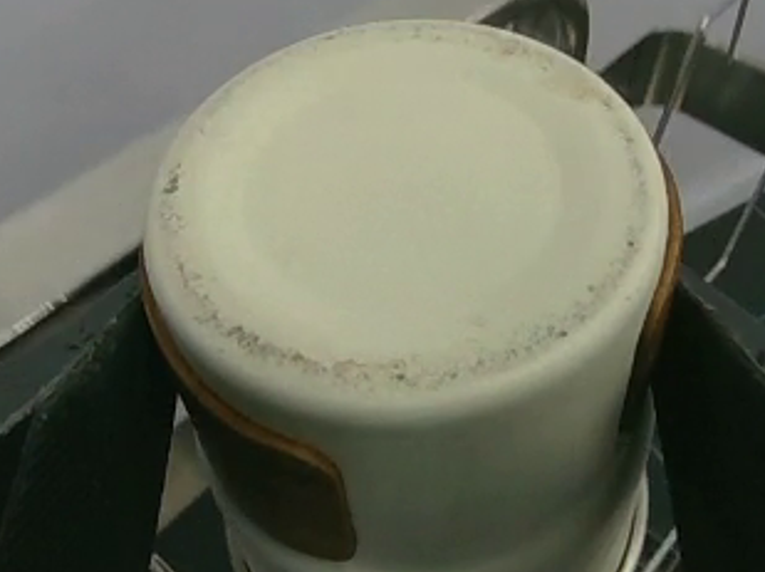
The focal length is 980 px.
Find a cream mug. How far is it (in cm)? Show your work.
Position in the image: (417, 231)
Edges: (153, 326), (644, 389)
Span in pixels = sqrt((644 - 153)^2 + (389 - 326)^2) = 495 px
Actual span: about 6.0 cm
Distance = focal length * actual span / span in pixels = 980 * 6.0 / 495 = 11.9 cm
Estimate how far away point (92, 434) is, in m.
0.104
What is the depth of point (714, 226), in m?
0.736
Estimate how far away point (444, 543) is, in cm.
11.7
